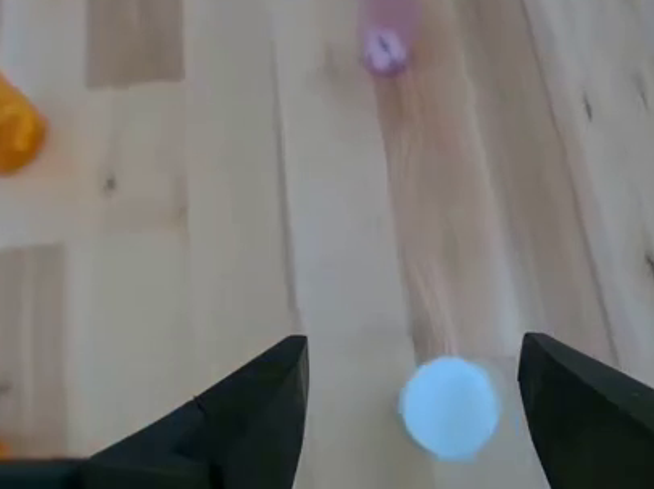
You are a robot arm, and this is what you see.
Question: If the picture loses rows of pixels from its bottom, does the white cap at (448, 396) outlast the pink bottle at (401, 7)?
A: no B: yes
Answer: A

Question: Moving your eyes downward from the top of the picture, which do you hit first: the pink bottle at (401, 7) or the white cap at (448, 396)?
A: the pink bottle B: the white cap
Answer: A

